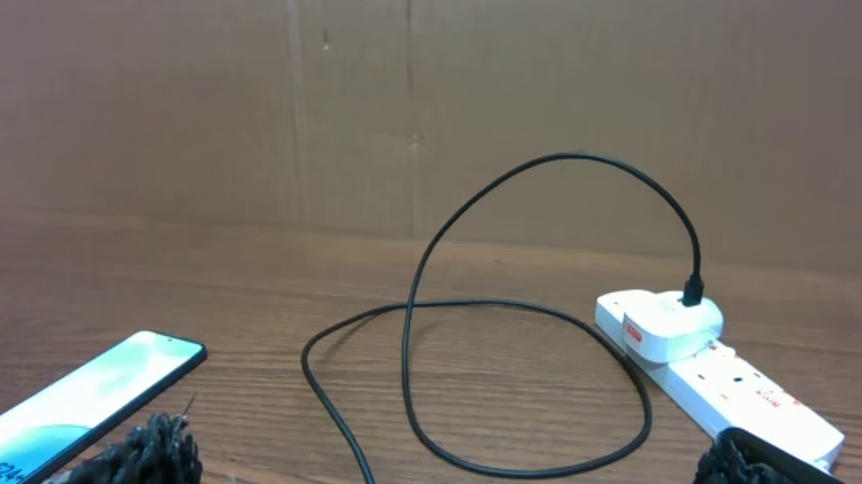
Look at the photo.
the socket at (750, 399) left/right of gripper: Right
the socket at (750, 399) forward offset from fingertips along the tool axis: 21 cm
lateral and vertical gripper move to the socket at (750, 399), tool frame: Right: 19 cm; down: 16 cm
